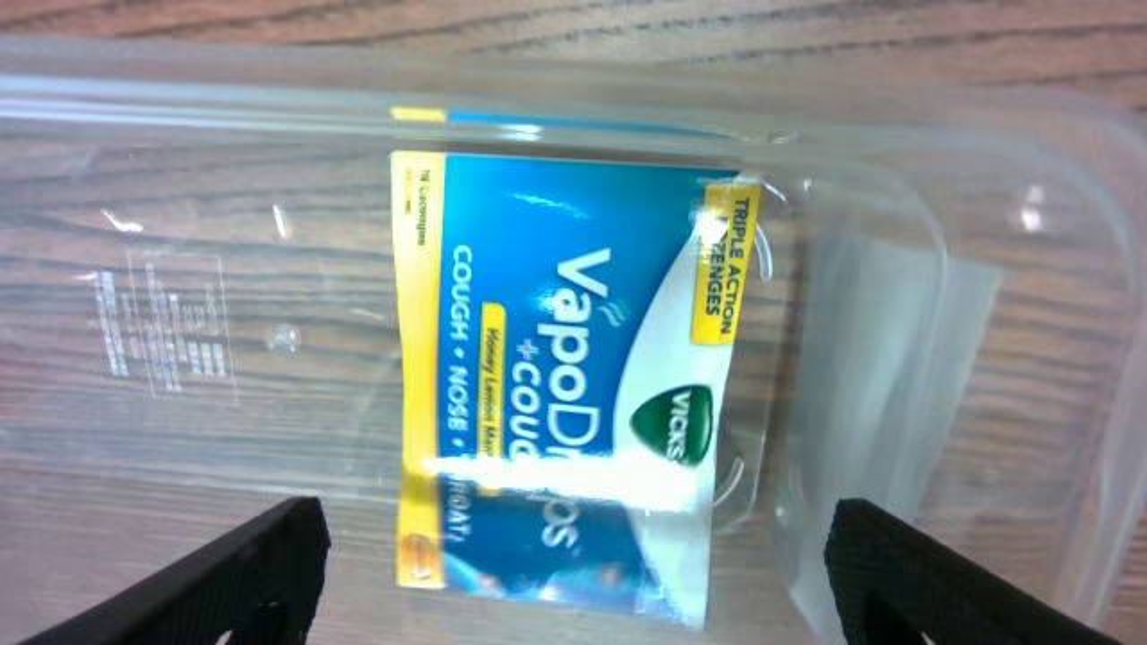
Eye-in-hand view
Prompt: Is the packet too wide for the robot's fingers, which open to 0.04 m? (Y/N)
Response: Y.

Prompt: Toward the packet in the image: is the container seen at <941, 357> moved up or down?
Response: Up.

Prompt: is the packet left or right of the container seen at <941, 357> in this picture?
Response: Left.

